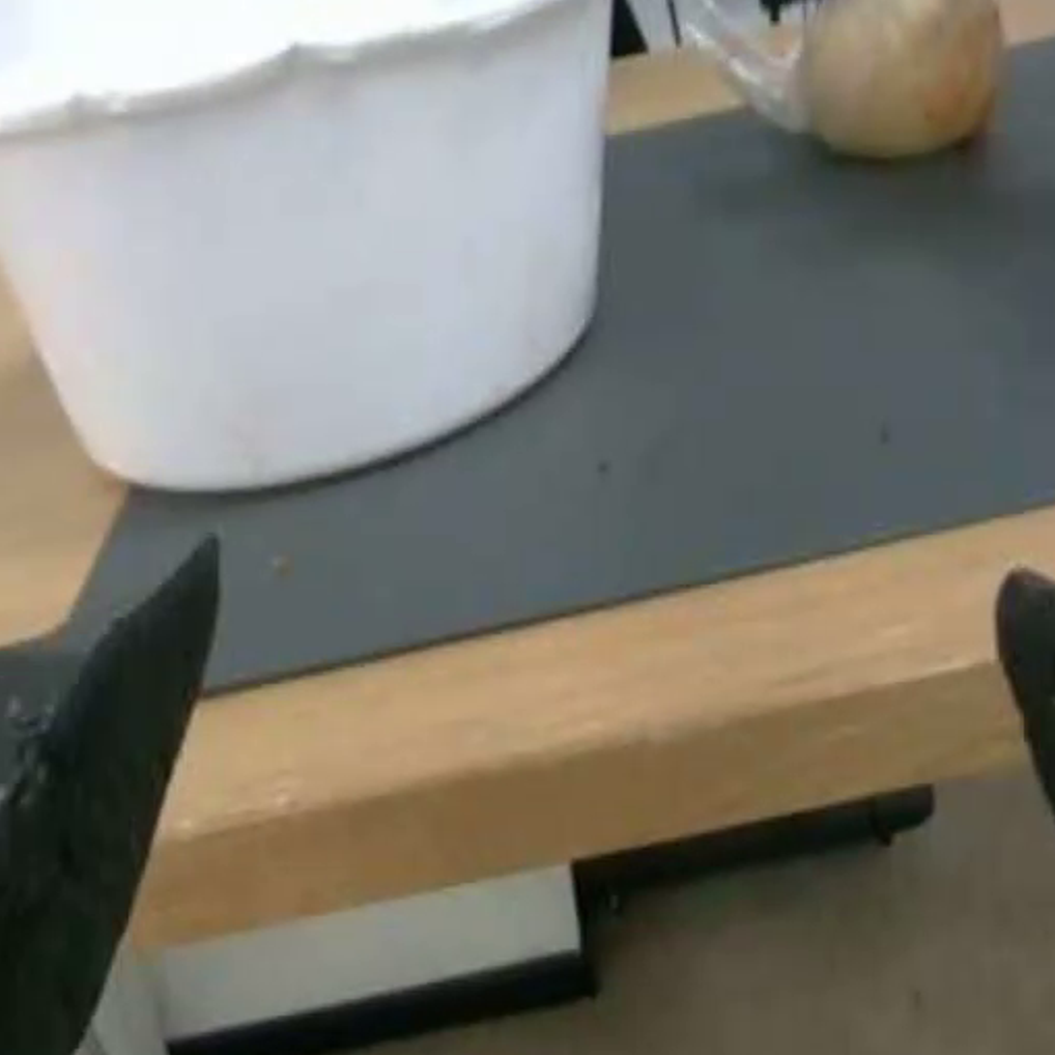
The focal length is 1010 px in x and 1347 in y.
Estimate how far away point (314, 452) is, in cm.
29.8
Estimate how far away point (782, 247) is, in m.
0.39
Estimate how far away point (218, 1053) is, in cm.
115.2
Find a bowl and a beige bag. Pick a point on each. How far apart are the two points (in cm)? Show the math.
Bowl: pixel (299, 229), depth: about 26.5 cm
Beige bag: pixel (898, 56), depth: about 42.9 cm
Offset across the image: about 24.0 cm
Depth offset = 42.9 - 26.5 = 16.4 cm
Total distance = sqrt(offset across the image^2 + depth offset^2) = sqrt(24.0^2 + 16.4^2) = 29.1 cm
